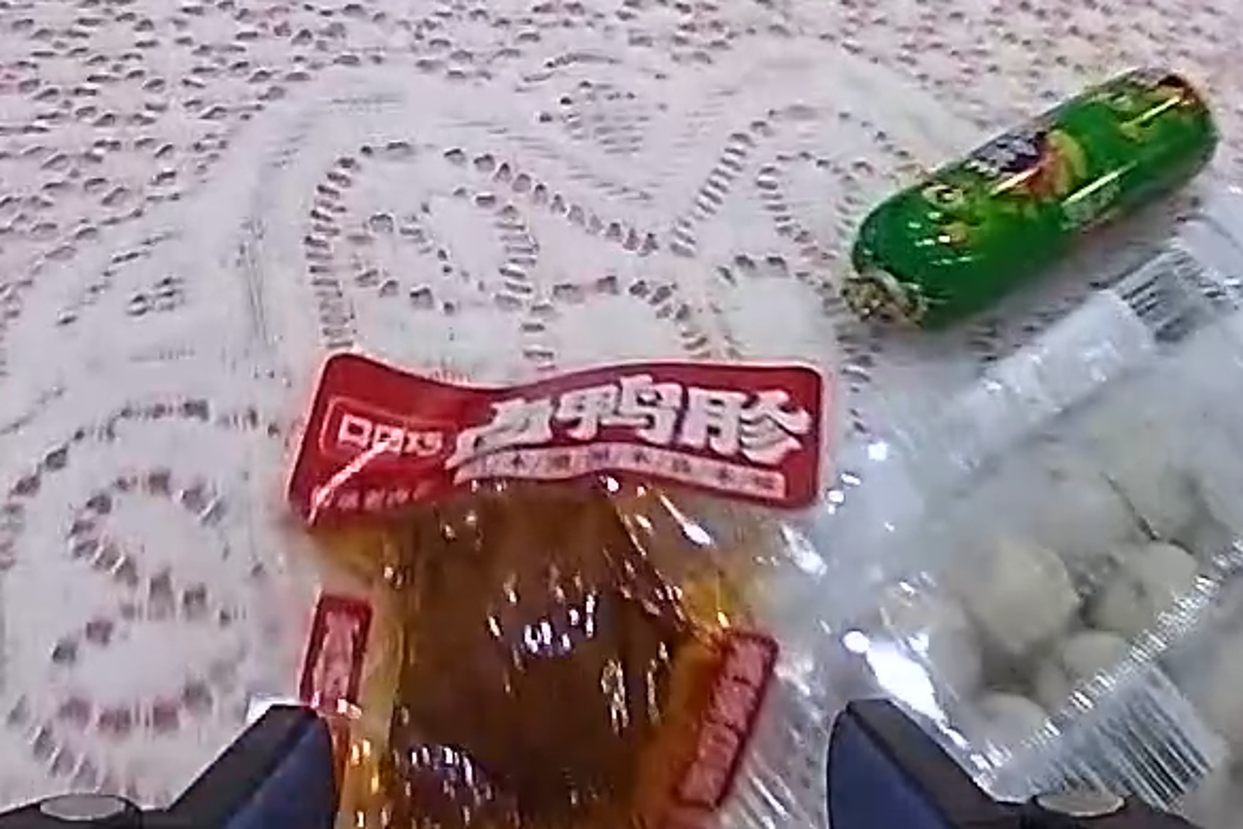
Query: Assuming x increases rightward, does the green sausage snack have a larger x-coordinate than the image's centre pixel?
Result: yes
Query: Which way, right or left, should you tell someone standing behind the camera and facing the same way to turn so the green sausage snack is straight ahead?
Result: right
